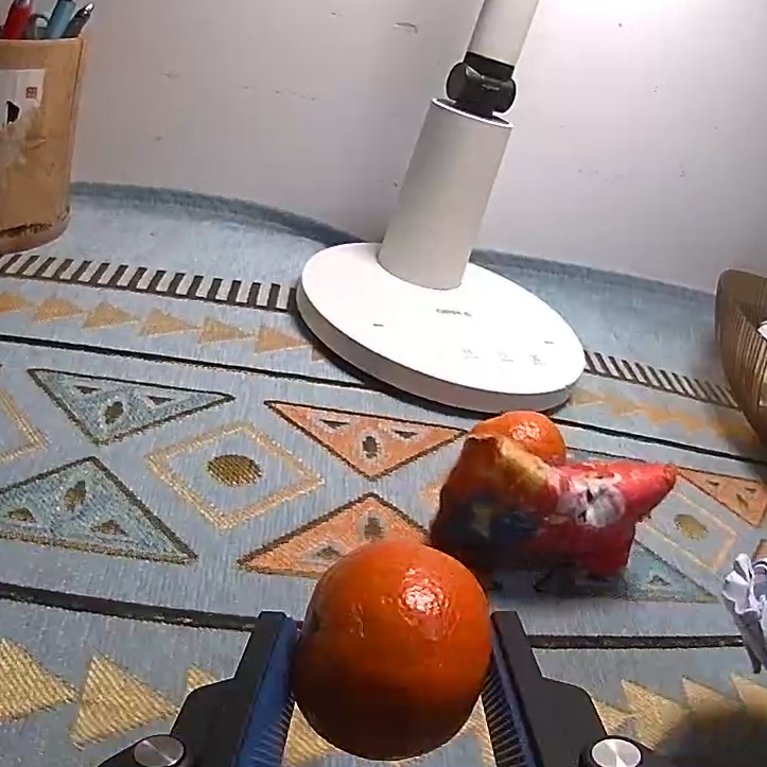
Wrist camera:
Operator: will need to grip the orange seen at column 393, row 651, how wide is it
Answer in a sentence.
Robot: The orange seen at column 393, row 651 is approximately 31 mm in width.
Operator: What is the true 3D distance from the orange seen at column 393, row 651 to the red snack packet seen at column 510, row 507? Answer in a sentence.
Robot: The 3D distance between the orange seen at column 393, row 651 and the red snack packet seen at column 510, row 507 comes to 108 mm.
